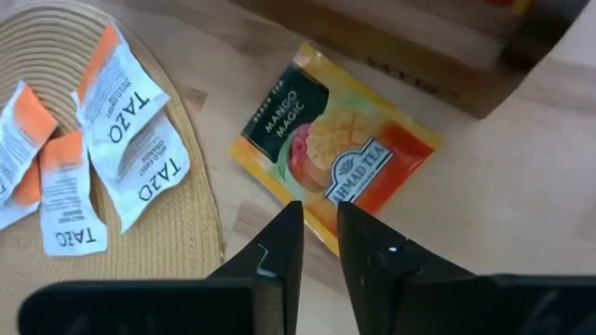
Planning a pinch grasp: is the yellow tea sachet at column 330, row 145 narrower than the 10 centimetres finger gap? Write 1 for yes and 0 for no.
Answer: 1
Please tell me the depth of the yellow tea sachet at column 330, row 145 as seen from the camera. I need it in centimetres.
Answer: 13.7 centimetres.
